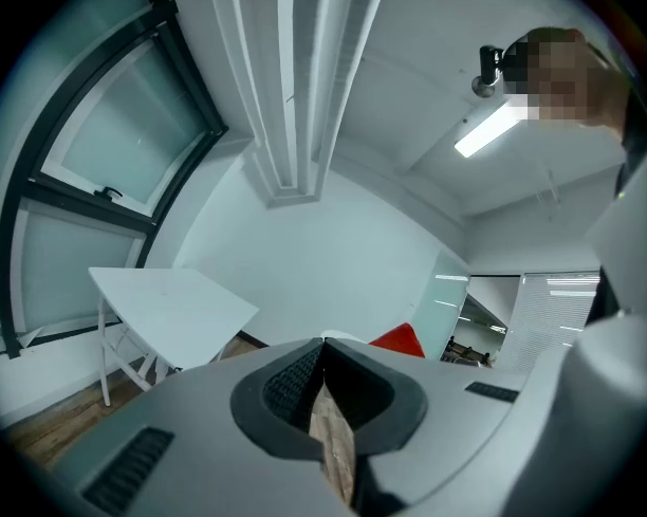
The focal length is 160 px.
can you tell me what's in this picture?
a fisheye view of a white-walled room with a dark-framed window, a small white table, something red, ceiling lights and a person with a blurred-out face at the upper right, with grey and black gripper parts up close at the bottom.
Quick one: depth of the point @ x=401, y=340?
0.13 metres
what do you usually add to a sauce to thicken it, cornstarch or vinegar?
cornstarch
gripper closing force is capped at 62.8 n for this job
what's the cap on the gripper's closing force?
62.8 n
